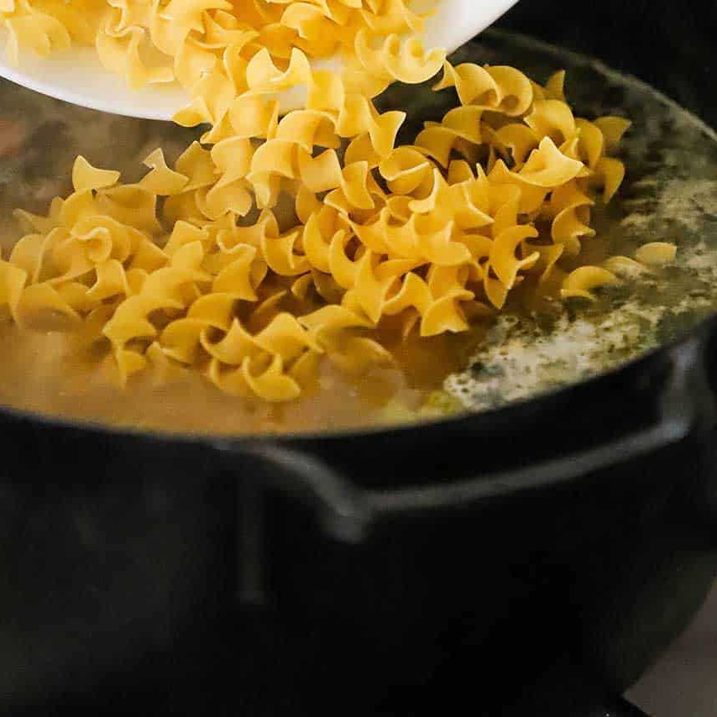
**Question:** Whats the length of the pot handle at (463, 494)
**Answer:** 4.7 inches

